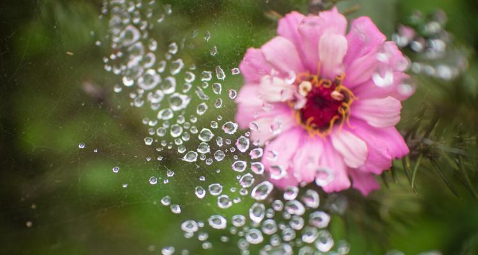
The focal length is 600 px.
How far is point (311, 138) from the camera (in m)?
0.204
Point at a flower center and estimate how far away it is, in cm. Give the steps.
Pixel: (322, 103)
Opposite edges: (319, 76), (324, 135)
Size in pixels = √((324 - 319)² + (135 - 76)²) = 59 px
Real size ≈ 2.0 cm
Depth = focal length × real size / size in pixels = 600 × 2.0 / 59 = 20.3 cm
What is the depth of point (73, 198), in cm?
22.7
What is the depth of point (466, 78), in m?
0.237
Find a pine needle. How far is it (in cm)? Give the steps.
Pixel: (466, 178)
Opposite edges: (458, 155), (477, 200)
Size in pixels = √((477 - 458)² + (200 - 155)²) = 49 px
Real size ≈ 1.8 cm
Depth = focal length × real size / size in pixels = 600 × 1.8 / 49 = 22.0 cm
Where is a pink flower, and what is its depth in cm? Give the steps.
Pixel: (325, 101)
Opposite edges: (309, 16), (342, 189)
Size in pixels = √((342 - 309)² + (189 - 16)²) = 176 px
Real size ≈ 5.9 cm
Depth = focal length × real size / size in pixels = 600 × 5.9 / 176 = 20.1 cm
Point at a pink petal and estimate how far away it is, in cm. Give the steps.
Pixel: (316, 31)
Opposite edges: (304, 62), (335, 7)
Size in pixels = √((335 - 304)² + (62 - 7)²) = 63 px
Real size ≈ 2.1 cm
Depth = focal length × real size / size in pixels = 600 × 2.1 / 63 = 20.0 cm
